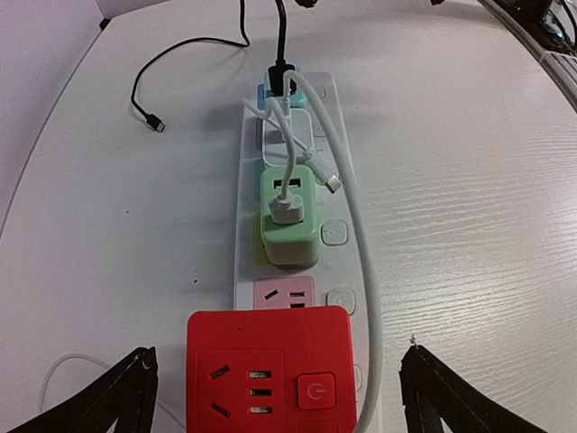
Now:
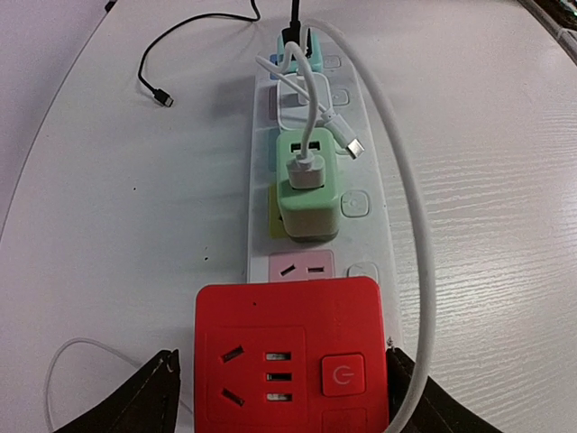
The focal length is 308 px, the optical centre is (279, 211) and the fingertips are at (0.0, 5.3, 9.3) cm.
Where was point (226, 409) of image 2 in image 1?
[215, 421]
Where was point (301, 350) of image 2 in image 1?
[279, 369]
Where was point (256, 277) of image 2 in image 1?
[242, 300]
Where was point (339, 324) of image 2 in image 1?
[313, 345]
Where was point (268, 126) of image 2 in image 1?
[254, 157]
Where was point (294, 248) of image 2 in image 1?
[277, 274]
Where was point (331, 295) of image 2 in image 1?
[306, 322]
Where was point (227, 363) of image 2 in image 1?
[215, 379]
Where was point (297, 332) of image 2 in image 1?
[277, 354]
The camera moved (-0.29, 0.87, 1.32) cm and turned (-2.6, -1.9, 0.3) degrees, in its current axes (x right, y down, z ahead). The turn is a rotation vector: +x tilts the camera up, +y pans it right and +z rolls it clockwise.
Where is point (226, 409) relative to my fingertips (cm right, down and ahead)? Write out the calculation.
Same point in image 1: (215, 421)
Lens distortion: too large to triangulate
Depth by eye ~ 7.8 cm
Right of the camera ~ -1.6 cm
Down from the camera ~ 6.0 cm
Offset = (right, down, depth) - fingertips = (-1.6, 6.0, 7.8) - (0.0, 5.3, 9.3) = (-1.6, 0.7, -1.5) cm
Would the fingertips close on that exact spot? yes
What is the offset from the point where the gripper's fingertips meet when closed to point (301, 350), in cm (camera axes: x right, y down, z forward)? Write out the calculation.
Same point in image 1: (279, 369)
Lens distortion: too large to triangulate
Depth by eye ~ 8.3 cm
Right of the camera ~ 0.6 cm
Down from the camera ~ 4.1 cm
Offset = (right, down, depth) - fingertips = (0.6, 4.1, 8.3) - (0.0, 5.3, 9.3) = (0.6, -1.2, -1.0) cm
Would the fingertips close on that exact spot? maybe
